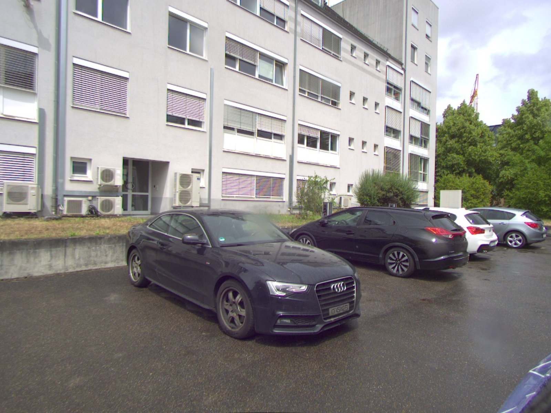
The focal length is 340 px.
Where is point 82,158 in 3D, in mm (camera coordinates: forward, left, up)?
(11717, 6725, 1622)

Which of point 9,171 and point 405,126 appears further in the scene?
point 405,126

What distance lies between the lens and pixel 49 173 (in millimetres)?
10901

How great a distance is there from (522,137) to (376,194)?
31.6m

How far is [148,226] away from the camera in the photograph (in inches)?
225

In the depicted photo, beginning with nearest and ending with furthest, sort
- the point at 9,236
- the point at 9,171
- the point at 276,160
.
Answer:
1. the point at 9,236
2. the point at 9,171
3. the point at 276,160

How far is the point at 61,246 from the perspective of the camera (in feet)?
21.2

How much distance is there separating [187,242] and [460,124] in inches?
1709

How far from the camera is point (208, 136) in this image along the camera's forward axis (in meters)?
15.2

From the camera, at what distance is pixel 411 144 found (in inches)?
1183

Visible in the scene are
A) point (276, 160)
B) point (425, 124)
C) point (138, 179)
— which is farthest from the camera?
point (425, 124)

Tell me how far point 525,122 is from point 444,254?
1647 inches

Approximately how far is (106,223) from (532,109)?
1786 inches

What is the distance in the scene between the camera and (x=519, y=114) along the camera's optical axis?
39868mm

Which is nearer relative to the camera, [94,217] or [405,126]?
[94,217]

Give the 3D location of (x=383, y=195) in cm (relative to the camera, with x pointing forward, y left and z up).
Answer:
(1777, -553, 57)

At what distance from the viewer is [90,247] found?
6846 mm

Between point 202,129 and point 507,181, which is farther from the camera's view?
point 507,181

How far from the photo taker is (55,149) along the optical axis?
10.9 metres

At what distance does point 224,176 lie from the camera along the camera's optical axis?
15.9 metres

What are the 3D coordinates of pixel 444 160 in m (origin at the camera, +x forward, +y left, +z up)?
(40.38, -19.63, 5.18)

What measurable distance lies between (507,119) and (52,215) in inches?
1802

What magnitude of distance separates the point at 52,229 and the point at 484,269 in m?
10.0
